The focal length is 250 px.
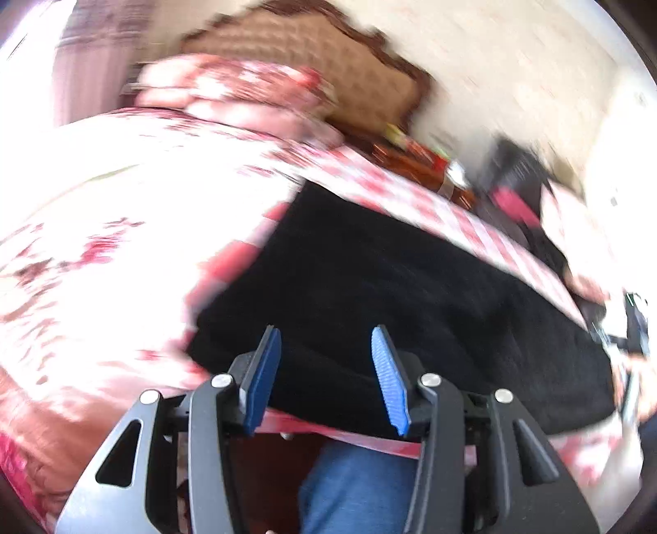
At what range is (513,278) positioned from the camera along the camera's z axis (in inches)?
11.95

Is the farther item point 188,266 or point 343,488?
point 188,266

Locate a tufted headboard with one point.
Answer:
(308,66)

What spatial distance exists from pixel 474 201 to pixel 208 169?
1.225 metres

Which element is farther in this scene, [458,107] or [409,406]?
[458,107]

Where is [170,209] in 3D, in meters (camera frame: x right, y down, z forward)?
(-0.334, -0.129, 0.444)

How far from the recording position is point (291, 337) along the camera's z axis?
165mm

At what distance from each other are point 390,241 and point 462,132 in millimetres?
1590

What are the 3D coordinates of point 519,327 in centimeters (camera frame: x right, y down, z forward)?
(22.8, 6.7, 23.7)

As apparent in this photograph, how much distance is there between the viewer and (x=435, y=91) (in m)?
1.229

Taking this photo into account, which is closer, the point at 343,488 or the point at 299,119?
the point at 343,488

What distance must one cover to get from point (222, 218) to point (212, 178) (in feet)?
0.696

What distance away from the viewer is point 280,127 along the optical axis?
1066 mm

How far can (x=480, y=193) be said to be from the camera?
1220 millimetres

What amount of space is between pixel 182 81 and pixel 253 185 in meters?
1.191

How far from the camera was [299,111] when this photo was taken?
1.085 m

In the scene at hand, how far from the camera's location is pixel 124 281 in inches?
11.16

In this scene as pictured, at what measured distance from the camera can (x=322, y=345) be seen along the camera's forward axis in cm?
17.0
